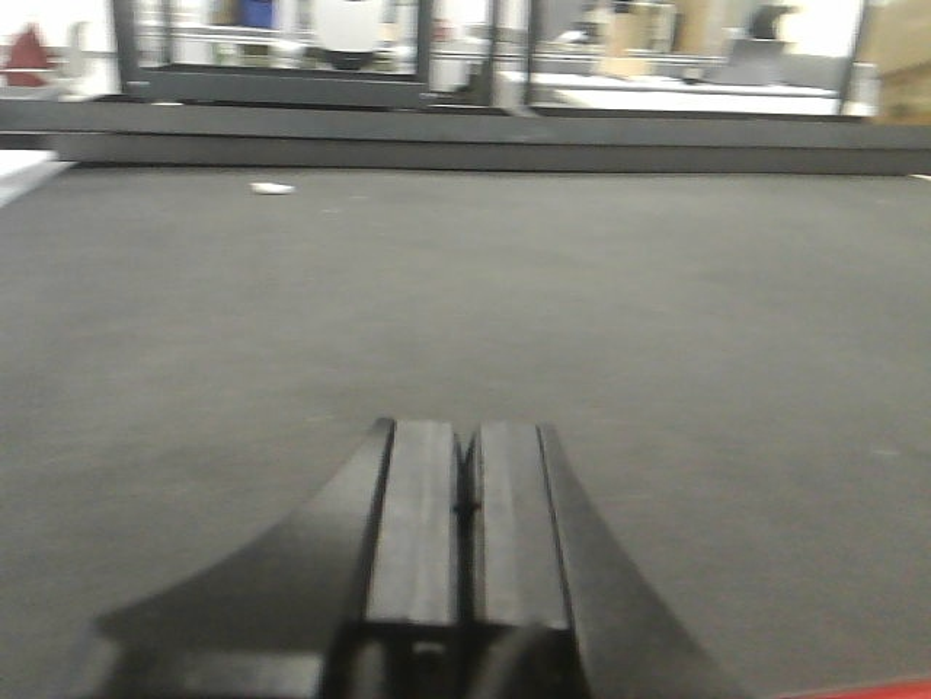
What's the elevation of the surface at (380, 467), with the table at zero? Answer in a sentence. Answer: Relative to the table, the height of the surface at (380, 467) is 0.150m.
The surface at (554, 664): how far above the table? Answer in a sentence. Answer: Relative to the table, the height of the surface at (554, 664) is 0.153m.
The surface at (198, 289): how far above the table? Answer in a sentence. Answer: Measured up from the table, the surface at (198, 289) is at 0.000m.
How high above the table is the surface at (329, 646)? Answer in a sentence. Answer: Measured up from the table, the surface at (329, 646) is at 0.159m.
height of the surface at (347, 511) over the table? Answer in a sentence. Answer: Measured up from the table, the surface at (347, 511) is at 0.152m.
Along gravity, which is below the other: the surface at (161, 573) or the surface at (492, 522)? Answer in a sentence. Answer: The one that's lower is the surface at (161, 573).
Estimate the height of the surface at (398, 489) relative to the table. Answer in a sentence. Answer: Relative to the table, the height of the surface at (398, 489) is 0.151m.
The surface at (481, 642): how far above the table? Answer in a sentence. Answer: Relative to the table, the height of the surface at (481, 642) is 0.152m.
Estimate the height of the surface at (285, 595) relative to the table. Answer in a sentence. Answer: The surface at (285, 595) is 0.156m above the table.
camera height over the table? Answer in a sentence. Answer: The camera is 0.211m above the table.
